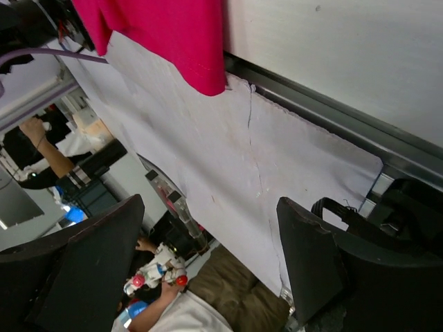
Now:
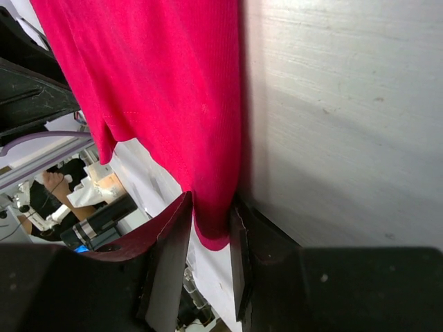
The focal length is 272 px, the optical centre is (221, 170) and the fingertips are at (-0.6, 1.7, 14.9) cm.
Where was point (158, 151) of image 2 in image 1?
[151, 34]
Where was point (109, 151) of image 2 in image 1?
[104, 43]
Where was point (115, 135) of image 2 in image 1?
[110, 22]
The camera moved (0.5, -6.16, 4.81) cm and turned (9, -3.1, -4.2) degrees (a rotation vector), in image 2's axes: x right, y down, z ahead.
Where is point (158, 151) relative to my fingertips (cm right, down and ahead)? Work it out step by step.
Match in image 1: (151, 34)
Lens distortion: small
Without the rotation = (151, 34) rotated by (-9, 3.1, 4.2) degrees = (178, 81)
Disparity in y = 81 - 151 = -70 px
Pixels from centre = 81 - 170 = -89 px
Depth = (focal length · move down - pixels from centre · move ahead) / disparity = (272 · (-6.16) - (-89) · 4.81) / (-70) = (-1675.52 - (-428.09)) / (-70) = -1247.43 / (-70) = 17.8 cm
Right of the camera = (x - centre x) · depth / focal length = (158 - 221) · 17.8 / 272 = -4.1 cm
Down from the camera = (y - centre y) · depth / focal length = (151 - 170) · 17.8 / 272 = -1.2 cm
From the fingertips = (right, down, depth) - fingertips = (-4.1, -1.2, 17.8) - (-0.6, 1.7, 14.9) = (-3.5, -2.9, 2.9) cm
Between the fingers? no
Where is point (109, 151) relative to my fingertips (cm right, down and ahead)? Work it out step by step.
Match in image 1: (104, 43)
Lens distortion: small
Without the rotation = (104, 43) rotated by (-9, 3.1, 4.2) degrees = (135, 87)
Disparity in y = 87 - 151 = -64 px
Pixels from centre = 87 - 170 = -83 px
Depth = (focal length · move down - pixels from centre · move ahead) / disparity = (272 · (-6.16) - (-83) · 4.81) / (-64) = (-1675.52 - (-399.23)) / (-64) = -1276.29 / (-64) = 19.9 cm
Right of the camera = (x - centre x) · depth / focal length = (109 - 221) · 19.9 / 272 = -8.2 cm
Down from the camera = (y - centre y) · depth / focal length = (151 - 170) · 19.9 / 272 = -1.4 cm
From the fingertips = (right, down, depth) - fingertips = (-8.2, -1.4, 19.9) - (-0.6, 1.7, 14.9) = (-7.6, -3.1, 5.0) cm
Between the fingers? no
